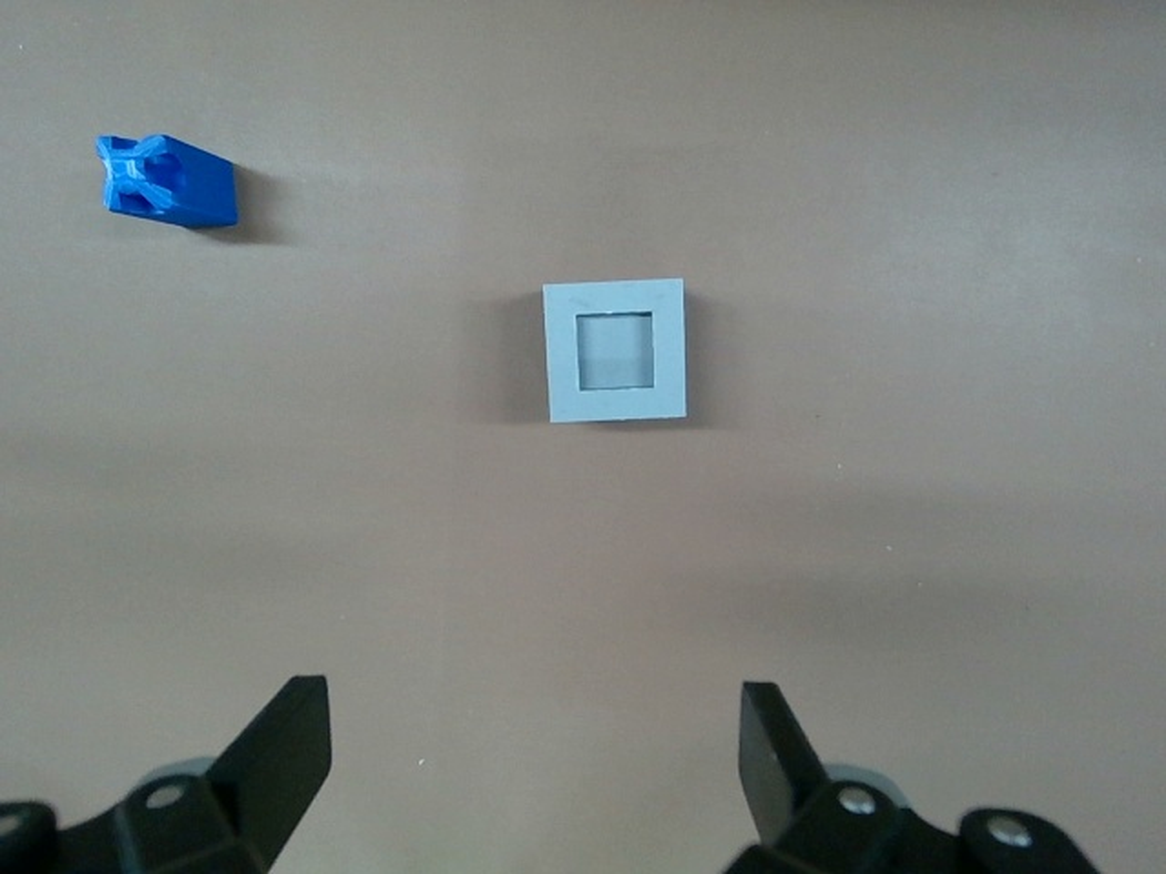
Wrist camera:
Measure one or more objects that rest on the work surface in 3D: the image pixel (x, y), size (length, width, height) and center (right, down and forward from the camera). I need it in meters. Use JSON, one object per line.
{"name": "blue plastic block", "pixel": [155, 177], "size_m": [0.049, 0.049, 0.088], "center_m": [-0.273, -0.168, 0.473]}

